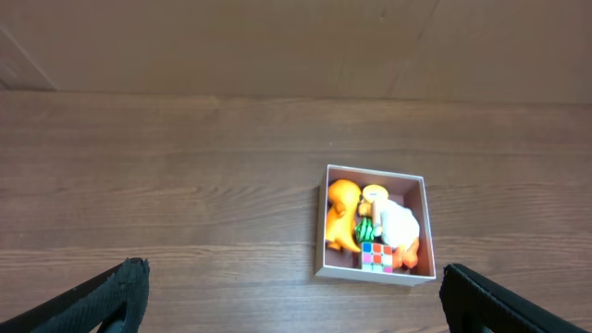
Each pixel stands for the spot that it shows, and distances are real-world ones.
The distance of the spot at <464, 122> from the spot at <403, 38> is about 30.9 cm.
The spot at <165, 147> and the spot at <326, 128> are 37.4 cm apart.
The Euclidean distance from the spot at <552, 166> to the spot at <137, 177> measures 98.6 cm.
From the lens, the spot at <403, 38> is about 63.3 cm away.
From the viewpoint of this photo, the spot at <326, 128> is 73.6 cm away.
The estimated depth of the spot at <552, 166> from the camera is 74.9 cm.
